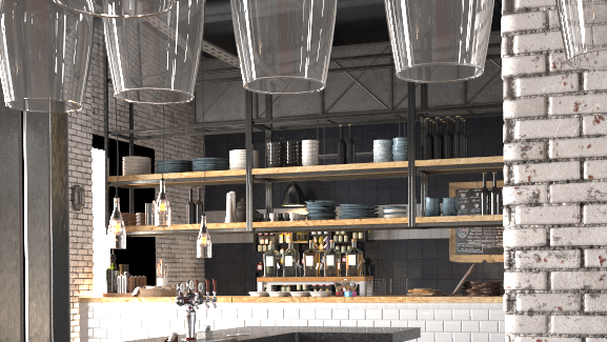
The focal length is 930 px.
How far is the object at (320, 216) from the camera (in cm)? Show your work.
Endpoints: (307, 217), (336, 215)
True span ≈ 33.1 cm
Span in pixels = √((336 - 307)² + (217 - 215)²) = 29 px
Depth = focal length × true span / span in pixels = 930 × 33.1 / 29 = 1061.5 cm
